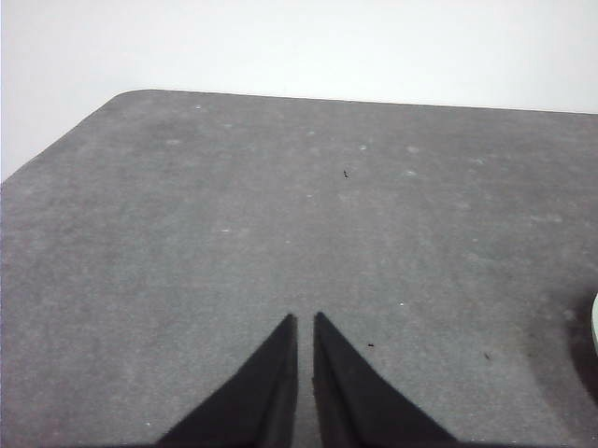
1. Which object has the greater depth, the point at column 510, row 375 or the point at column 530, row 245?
the point at column 530, row 245
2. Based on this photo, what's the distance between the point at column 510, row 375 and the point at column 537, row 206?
24.1cm
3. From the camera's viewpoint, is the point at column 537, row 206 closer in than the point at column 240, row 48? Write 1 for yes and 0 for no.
1
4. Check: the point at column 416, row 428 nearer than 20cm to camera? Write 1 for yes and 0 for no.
1
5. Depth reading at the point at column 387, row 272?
33.5cm
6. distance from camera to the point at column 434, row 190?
45.6cm
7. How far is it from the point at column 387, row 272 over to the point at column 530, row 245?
14.1cm
